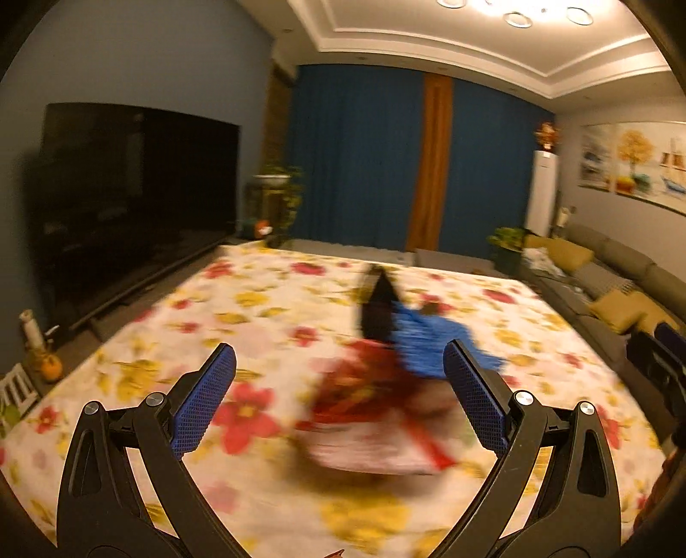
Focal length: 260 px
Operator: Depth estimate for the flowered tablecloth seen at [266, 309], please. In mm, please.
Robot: About 369 millimeters.
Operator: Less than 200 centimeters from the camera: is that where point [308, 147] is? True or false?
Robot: False.
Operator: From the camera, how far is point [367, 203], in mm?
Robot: About 2991 millimeters.
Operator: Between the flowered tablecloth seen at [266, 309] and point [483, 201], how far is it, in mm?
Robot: About 3140 millimeters.
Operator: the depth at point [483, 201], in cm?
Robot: About 274.3 centimeters.
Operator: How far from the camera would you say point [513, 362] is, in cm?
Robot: About 27.9 centimeters.
